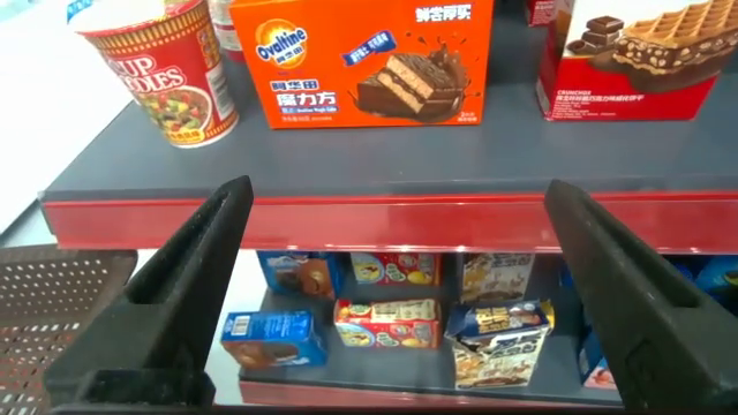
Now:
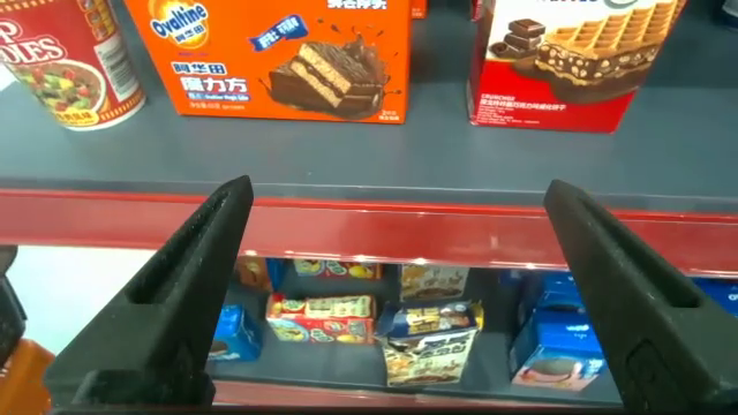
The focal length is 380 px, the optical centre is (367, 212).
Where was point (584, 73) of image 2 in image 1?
[662, 62]
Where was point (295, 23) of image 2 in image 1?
[385, 38]
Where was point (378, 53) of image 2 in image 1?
[461, 59]
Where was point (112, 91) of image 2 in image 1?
[216, 111]
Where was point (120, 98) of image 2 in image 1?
[221, 117]
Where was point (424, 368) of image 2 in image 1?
[494, 369]
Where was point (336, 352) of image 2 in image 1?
[401, 356]
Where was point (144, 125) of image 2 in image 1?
[240, 139]
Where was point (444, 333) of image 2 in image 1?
[516, 331]
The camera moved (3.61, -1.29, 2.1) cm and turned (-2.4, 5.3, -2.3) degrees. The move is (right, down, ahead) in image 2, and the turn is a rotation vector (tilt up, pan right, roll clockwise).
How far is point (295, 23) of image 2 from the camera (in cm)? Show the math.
Same point in image 1: (385, 38)
Lens distortion: small
Corrected for the turn = (385, 38) rotated by (2.4, -5.3, 2.3) degrees = (357, 19)
Shift in x = 357 - 295 = 62 px
Pixels from centre = 357 - 367 = -10 px
Depth = (focal length * move right - pixels from centre * move ahead) / shift = (380 * 3.61 - (-10) * 2.1) / 62 = (1371.8 - (-21)) / 62 = 1392.8 / 62 = 22.5 cm
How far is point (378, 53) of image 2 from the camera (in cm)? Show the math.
Same point in image 1: (461, 59)
Lens distortion: small
Corrected for the turn = (461, 59) rotated by (2.4, -5.3, 2.3) degrees = (432, 47)
Shift in x = 432 - 378 = 54 px
Pixels from centre = 432 - 367 = 65 px
Depth = (focal length * move right - pixels from centre * move ahead) / shift = (380 * 3.61 - 65 * 2.1) / 54 = (1371.8 - 136.5) / 54 = 1235.3 / 54 = 22.9 cm
